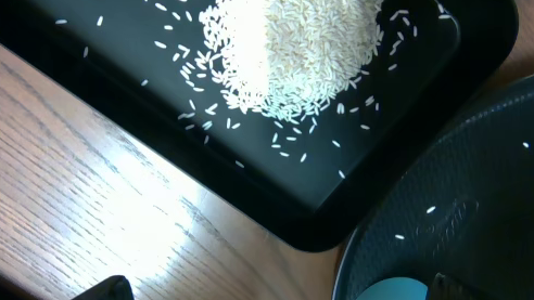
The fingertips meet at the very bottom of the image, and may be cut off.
[request] Under 47 cm from my fingertips to the round black tray at 519,178?
[reply] Yes
[request] Should the end effector go left or right so it's aligned with the shallow black tray at 312,206?
[reply] Right
[request] how far is the shallow black tray at 312,206 in front of gripper along the direction its pointing
Measure in centimeters.
[reply] About 14.4 cm
